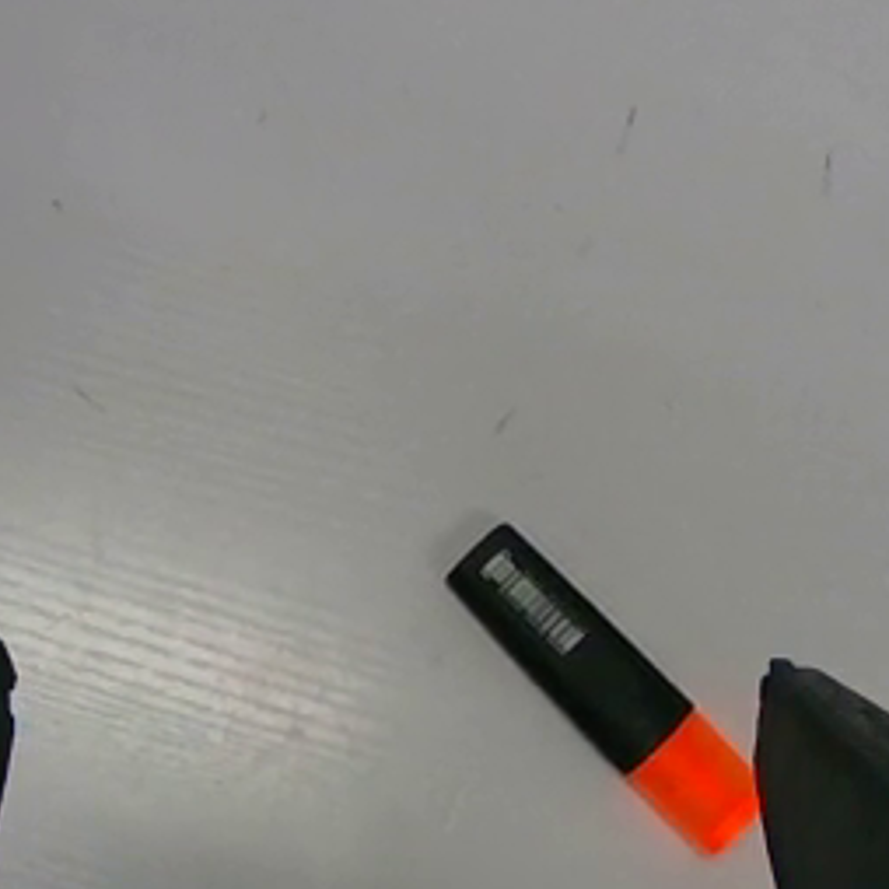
Operator: To pick up the orange cap, how wide is it across?
Robot: ~0.031 m.
Operator: Work out how far the orange cap is from the camera's viewpoint.
Robot: ~0.367 m.
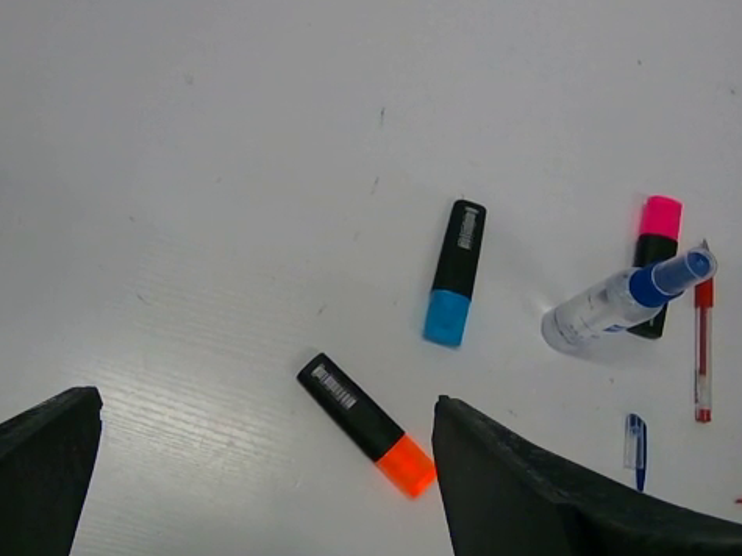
Operator: To pick up the blue pen cap at x=449, y=308, how wide is it across?
Robot: ~0.026 m.
Operator: Work out how far the blue pen cap at x=449, y=308 is from the camera's viewpoint.
Robot: ~0.401 m.
